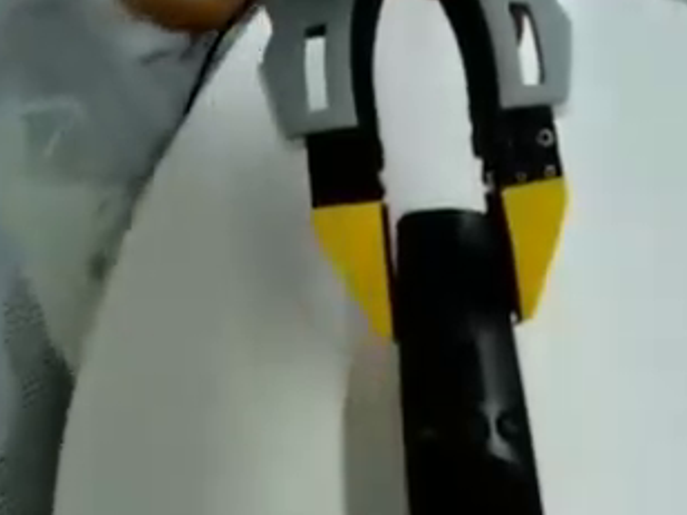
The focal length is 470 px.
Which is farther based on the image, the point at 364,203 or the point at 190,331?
the point at 190,331

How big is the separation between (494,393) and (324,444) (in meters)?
0.081

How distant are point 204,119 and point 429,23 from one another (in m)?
0.225

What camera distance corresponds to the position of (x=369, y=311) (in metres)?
0.145

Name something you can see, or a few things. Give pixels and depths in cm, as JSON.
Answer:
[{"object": "remote control", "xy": [471, 438], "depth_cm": 11.1}]

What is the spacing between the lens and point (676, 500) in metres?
0.139

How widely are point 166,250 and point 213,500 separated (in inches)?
5.12

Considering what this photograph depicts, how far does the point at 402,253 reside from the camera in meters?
0.159

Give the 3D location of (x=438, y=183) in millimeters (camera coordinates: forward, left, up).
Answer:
(257, -51, 41)

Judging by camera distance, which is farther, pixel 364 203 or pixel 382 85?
pixel 382 85

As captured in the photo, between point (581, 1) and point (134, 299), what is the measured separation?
57.4cm

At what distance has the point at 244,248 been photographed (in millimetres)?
237

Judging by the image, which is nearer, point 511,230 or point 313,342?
point 511,230

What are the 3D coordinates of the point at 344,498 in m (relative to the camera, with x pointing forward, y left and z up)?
(0.159, 0.003, -0.088)

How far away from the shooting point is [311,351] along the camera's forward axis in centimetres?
19.8

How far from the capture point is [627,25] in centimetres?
44.0

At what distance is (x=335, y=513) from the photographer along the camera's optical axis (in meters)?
0.156

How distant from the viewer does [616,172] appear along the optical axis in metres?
0.263
